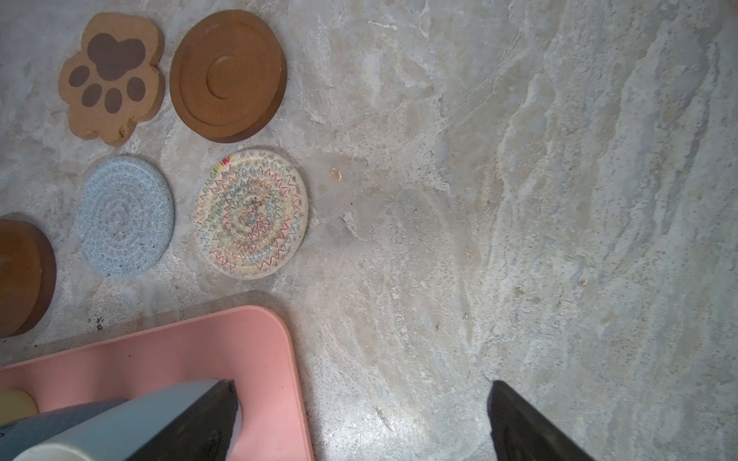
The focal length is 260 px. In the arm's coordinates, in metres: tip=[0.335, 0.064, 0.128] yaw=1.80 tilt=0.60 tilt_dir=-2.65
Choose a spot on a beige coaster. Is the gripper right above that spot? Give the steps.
Beige coaster: at (251, 213)
Where the gripper would land: (378, 332)
Error right in the image: about -0.109 m
Error up in the image: about 0.093 m
Image right, in the arm's axes = (cos(yaw), sin(yaw)) = (cos(1.80), sin(1.80)) = (-0.227, 0.974)
Image up, in the arm's axes = (-sin(yaw), cos(yaw)) = (-0.974, -0.227)
Move = error right * image right + error up * image up = -0.109 * (-0.227, 0.974) + 0.093 * (-0.974, -0.227) = (-0.066, -0.127) m
Target = tip + move = (0.335, 0.064) + (-0.066, -0.127) = (0.269, -0.063) m
Length of the move = sqrt((-0.066)^2 + (-0.127)^2) = 0.143 m
Lined up (within 0.02 m)? 0.143 >= 0.02, so no
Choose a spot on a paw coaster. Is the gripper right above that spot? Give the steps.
Paw coaster: at (114, 76)
Where the gripper would land: (378, 332)
Error right in the image: about -0.255 m
Error up in the image: about 0.227 m
Image right, in the arm's axes = (cos(yaw), sin(yaw)) = (cos(1.80), sin(1.80)) = (-0.227, 0.974)
Image up, in the arm's axes = (-sin(yaw), cos(yaw)) = (-0.974, -0.227)
Move = error right * image right + error up * image up = -0.255 * (-0.227, 0.974) + 0.227 * (-0.974, -0.227) = (-0.163, -0.300) m
Target = tip + move = (0.335, 0.064) + (-0.163, -0.300) = (0.172, -0.236) m
Length of the move = sqrt((-0.163)^2 + (-0.300)^2) = 0.341 m
Lined up (within 0.02 m)? 0.341 >= 0.02, so no
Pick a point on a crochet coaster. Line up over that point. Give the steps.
Crochet coaster: at (125, 216)
Where the gripper would land: (378, 332)
Error right in the image: about -0.235 m
Error up in the image: about 0.096 m
Image right, in the arm's axes = (cos(yaw), sin(yaw)) = (cos(1.80), sin(1.80)) = (-0.227, 0.974)
Image up, in the arm's axes = (-sin(yaw), cos(yaw)) = (-0.974, -0.227)
Move = error right * image right + error up * image up = -0.235 * (-0.227, 0.974) + 0.096 * (-0.974, -0.227) = (-0.040, -0.251) m
Target = tip + move = (0.335, 0.064) + (-0.040, -0.251) = (0.295, -0.187) m
Length of the move = sqrt((-0.040)^2 + (-0.251)^2) = 0.254 m
Lined up before moving (within 0.02 m)? 0.254 >= 0.02, so no
